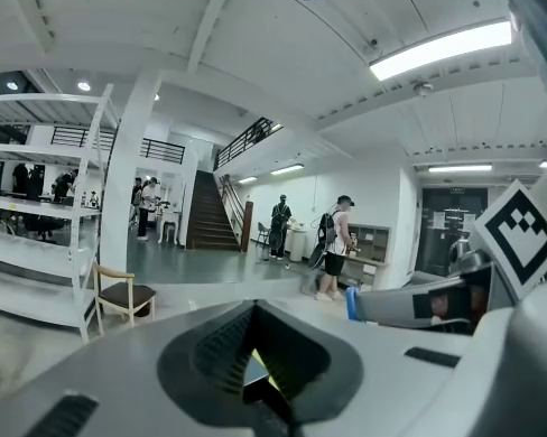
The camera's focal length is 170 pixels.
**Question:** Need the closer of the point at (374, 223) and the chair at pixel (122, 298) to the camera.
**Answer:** chair at pixel (122, 298)

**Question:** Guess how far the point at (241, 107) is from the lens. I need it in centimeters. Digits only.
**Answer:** 191.5

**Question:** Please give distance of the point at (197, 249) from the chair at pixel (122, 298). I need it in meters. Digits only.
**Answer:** 2.401

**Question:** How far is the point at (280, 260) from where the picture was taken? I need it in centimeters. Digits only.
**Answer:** 353.4

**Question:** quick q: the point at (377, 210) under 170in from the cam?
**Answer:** yes

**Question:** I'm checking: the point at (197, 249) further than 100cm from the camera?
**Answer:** yes

